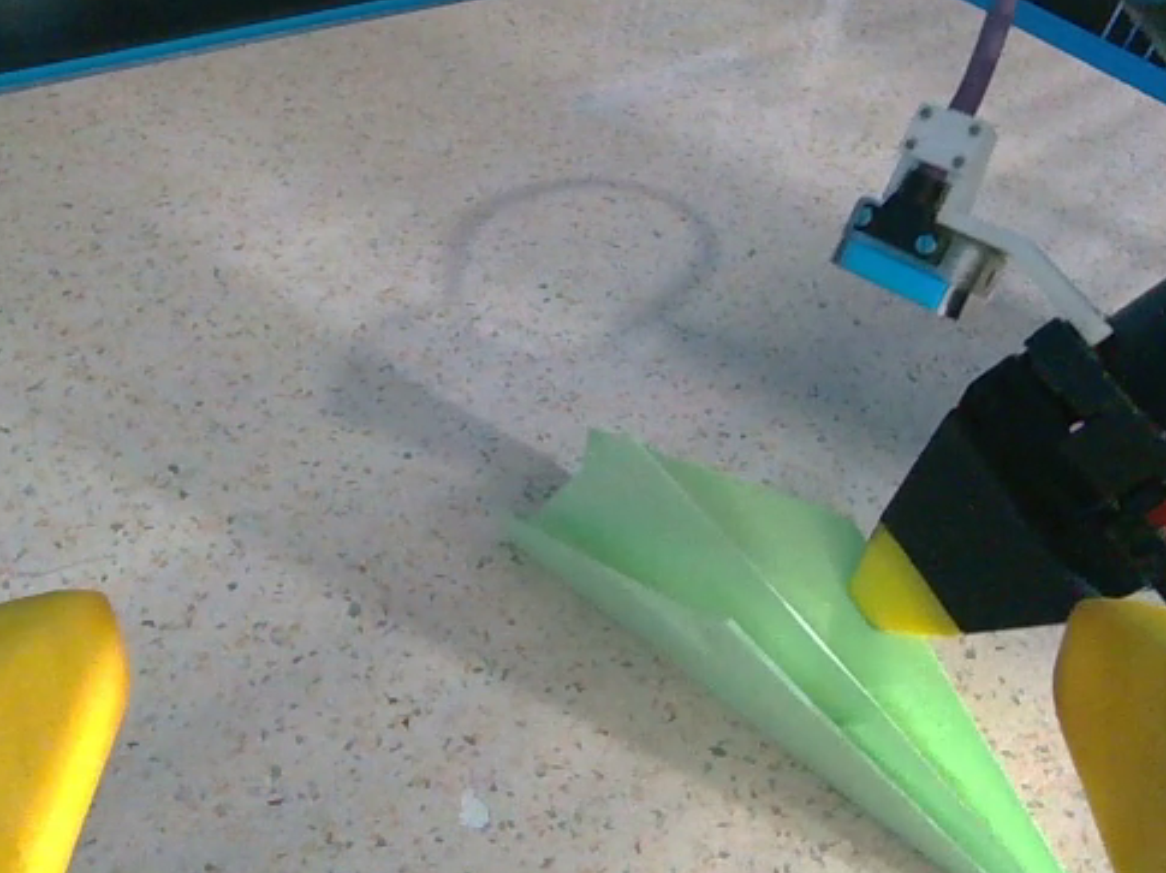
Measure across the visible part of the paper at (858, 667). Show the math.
Actual size ≈ 16.0 cm
Endpoints: (585, 458), (1009, 783)
Size in pixels = sqrt((1009 - 585)^2 + (783 - 458)^2) = 534 px
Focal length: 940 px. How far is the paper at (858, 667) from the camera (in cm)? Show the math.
Distance from the camera = focal length * actual size / size in pixels = 940 * 16.0 / 534 = 28.2 cm
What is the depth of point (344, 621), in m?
0.29
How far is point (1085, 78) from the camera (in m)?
0.66
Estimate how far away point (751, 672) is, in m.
0.26
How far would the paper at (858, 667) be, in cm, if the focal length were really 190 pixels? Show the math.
Distance from the camera = focal length * actual size / size in pixels = 190 * 16.0 / 534 = 5.7 cm
